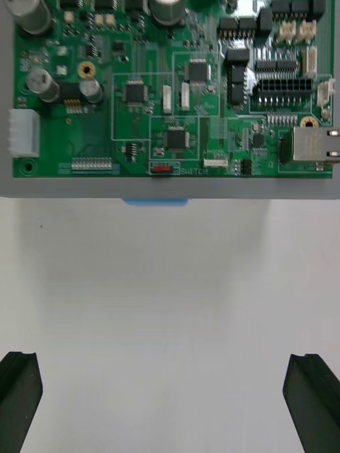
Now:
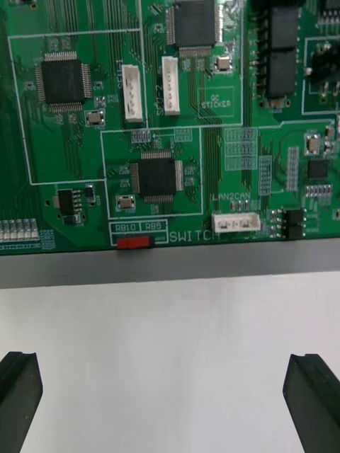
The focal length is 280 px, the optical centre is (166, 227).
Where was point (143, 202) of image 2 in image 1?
[168, 152]
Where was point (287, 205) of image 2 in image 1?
[243, 157]
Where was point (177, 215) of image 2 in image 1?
[185, 160]
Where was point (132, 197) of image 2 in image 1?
[162, 149]
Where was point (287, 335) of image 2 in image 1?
[275, 327]
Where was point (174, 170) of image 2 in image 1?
[184, 136]
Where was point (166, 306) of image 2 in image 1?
[173, 294]
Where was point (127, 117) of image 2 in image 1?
[163, 109]
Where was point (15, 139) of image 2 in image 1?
[108, 118]
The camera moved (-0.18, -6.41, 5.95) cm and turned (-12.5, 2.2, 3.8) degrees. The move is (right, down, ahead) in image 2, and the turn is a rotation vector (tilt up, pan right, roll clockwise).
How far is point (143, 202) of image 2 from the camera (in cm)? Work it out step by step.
In image 1: (168, 152)
Lens distortion: small
Corrected for the turn = (168, 152) rotated by (12.5, -2.2, -3.8) degrees = (149, 82)
Parallax in y = 82 - 202 = -120 px
Pixels from centre = 82 - 227 = -145 px
Depth = (focal length * move down - pixels from centre * move ahead) / parallax = (280 * (-6.41) - (-145) * 5.95) / (-120) = (-1794.8 - (-862.75)) / (-120) = -932.05 / (-120) = 7.8 cm
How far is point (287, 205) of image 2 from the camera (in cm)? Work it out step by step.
In image 1: (243, 157)
Lens distortion: small
Corrected for the turn = (243, 157) rotated by (12.5, -2.2, -3.8) degrees = (230, 83)
Parallax in y = 83 - 205 = -122 px
Pixels from centre = 83 - 227 = -144 px
Depth = (focal length * move down - pixels from centre * move ahead) / parallax = (280 * (-6.41) - (-144) * 5.95) / (-122) = (-1794.8 - (-856.8)) / (-122) = -938 / (-122) = 7.7 cm
